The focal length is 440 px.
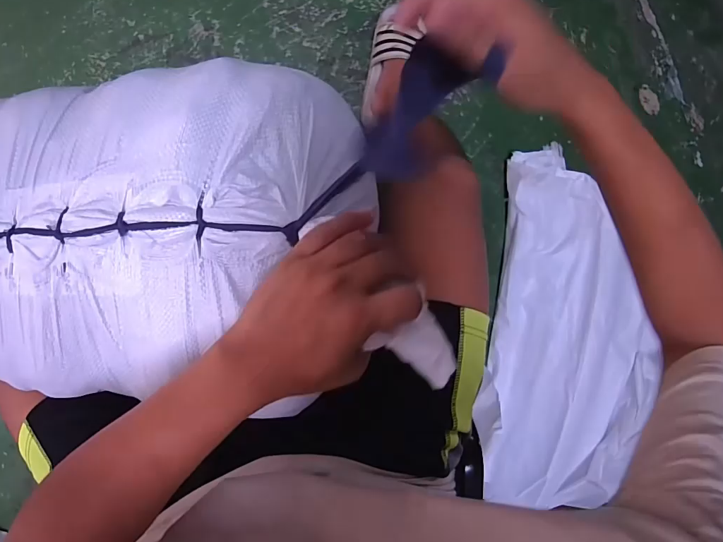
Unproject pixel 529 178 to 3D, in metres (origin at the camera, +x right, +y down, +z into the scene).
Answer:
(0.366, -0.205, 0.877)

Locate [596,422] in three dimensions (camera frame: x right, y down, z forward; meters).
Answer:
(0.593, 0.341, 0.910)

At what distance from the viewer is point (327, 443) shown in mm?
981

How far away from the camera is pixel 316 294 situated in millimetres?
267

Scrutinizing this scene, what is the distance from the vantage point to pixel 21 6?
2.328 ft

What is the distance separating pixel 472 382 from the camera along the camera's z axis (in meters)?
0.419

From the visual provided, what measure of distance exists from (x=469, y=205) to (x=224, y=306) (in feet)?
0.887

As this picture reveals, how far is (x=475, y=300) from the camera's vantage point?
419 millimetres

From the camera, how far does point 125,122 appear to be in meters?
0.295

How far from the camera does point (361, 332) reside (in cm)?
26.1

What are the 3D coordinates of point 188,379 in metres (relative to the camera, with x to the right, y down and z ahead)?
(-0.107, 0.067, 0.250)

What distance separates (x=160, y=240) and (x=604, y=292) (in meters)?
0.911

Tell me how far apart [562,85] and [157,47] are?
34.61 inches

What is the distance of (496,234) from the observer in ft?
3.077

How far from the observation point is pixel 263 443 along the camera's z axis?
94.5 cm
